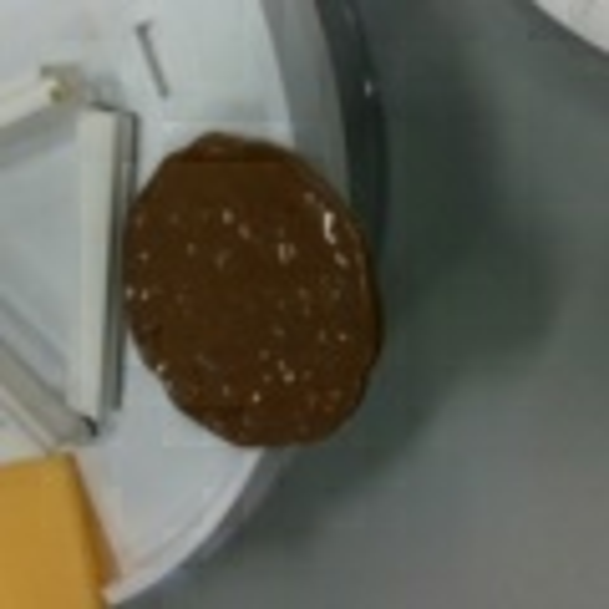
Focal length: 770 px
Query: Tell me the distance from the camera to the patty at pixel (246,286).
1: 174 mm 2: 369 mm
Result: 1: 174 mm
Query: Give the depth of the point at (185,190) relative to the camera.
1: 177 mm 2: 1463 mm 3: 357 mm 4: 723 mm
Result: 1: 177 mm
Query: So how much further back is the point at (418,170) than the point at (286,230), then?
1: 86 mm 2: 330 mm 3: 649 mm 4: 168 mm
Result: 1: 86 mm
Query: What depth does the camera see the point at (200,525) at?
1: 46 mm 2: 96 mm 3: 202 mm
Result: 3: 202 mm
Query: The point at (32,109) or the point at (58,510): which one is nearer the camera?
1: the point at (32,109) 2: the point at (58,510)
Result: 1: the point at (32,109)
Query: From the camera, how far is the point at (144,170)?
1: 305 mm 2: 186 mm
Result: 2: 186 mm
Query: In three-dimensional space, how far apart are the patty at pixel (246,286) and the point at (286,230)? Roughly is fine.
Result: 18 mm
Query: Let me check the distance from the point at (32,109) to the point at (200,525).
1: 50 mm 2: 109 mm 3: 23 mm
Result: 2: 109 mm
